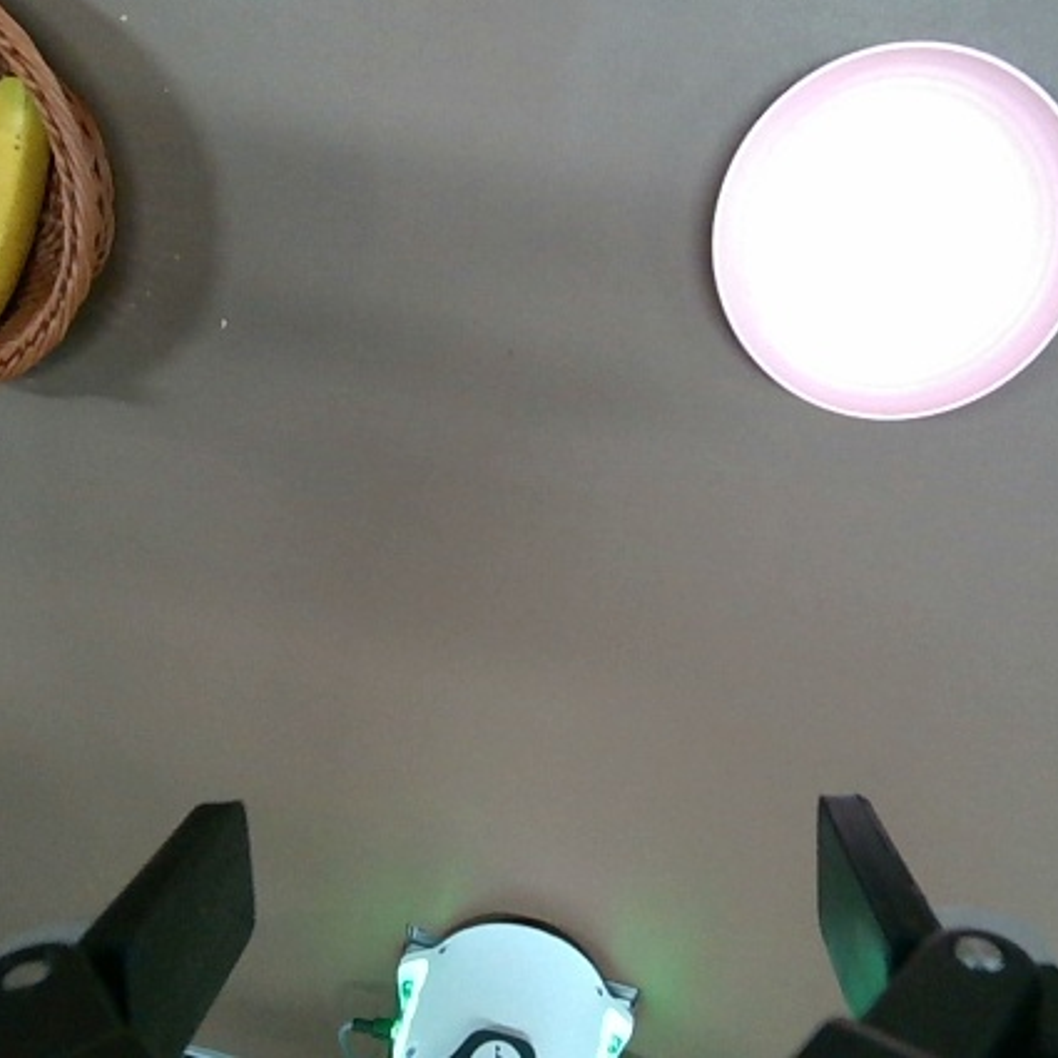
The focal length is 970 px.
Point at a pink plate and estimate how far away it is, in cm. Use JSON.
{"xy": [904, 217], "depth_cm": 51.3}
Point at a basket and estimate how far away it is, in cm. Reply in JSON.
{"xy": [75, 222], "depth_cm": 51.4}
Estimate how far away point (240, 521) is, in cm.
64.2
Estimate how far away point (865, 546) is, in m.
0.59
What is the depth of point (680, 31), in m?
0.51
